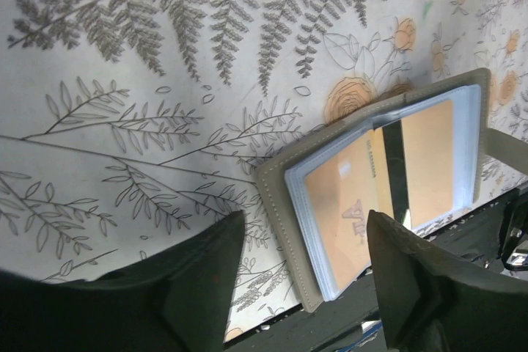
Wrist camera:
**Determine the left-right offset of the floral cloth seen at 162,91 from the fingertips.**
left: 53 millimetres

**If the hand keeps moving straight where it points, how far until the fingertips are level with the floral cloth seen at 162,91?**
roughly 17 millimetres

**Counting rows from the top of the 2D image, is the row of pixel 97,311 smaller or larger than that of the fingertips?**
larger

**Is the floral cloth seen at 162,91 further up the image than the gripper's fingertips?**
yes

